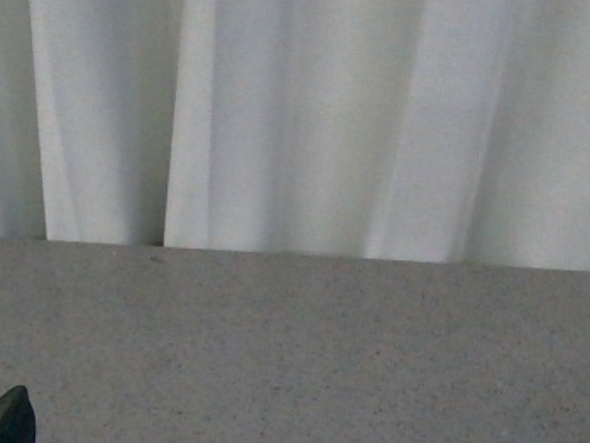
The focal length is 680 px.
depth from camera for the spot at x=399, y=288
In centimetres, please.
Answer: 64.2 cm
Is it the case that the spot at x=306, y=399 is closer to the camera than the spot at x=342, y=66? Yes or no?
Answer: yes
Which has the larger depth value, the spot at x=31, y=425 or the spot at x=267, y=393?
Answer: the spot at x=267, y=393
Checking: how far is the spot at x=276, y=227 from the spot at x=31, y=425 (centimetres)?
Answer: 57.9 cm
